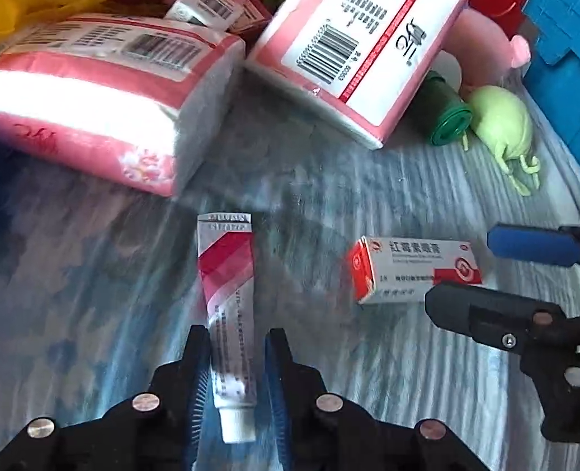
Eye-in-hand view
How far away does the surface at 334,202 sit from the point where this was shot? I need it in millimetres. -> 181 millimetres
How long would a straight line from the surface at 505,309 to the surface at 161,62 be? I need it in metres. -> 0.153 metres
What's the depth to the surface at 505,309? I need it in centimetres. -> 9.6 centimetres
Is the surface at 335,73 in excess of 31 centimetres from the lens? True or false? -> False
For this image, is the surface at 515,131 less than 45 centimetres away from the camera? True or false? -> True
